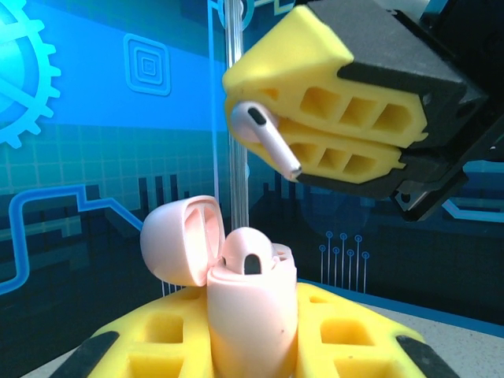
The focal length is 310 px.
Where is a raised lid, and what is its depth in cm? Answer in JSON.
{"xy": [177, 237], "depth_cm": 6.9}
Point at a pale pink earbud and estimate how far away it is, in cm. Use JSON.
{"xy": [264, 136], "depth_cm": 9.4}
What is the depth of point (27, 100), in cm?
48.2
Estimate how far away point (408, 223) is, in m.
0.673
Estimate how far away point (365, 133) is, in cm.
9.9
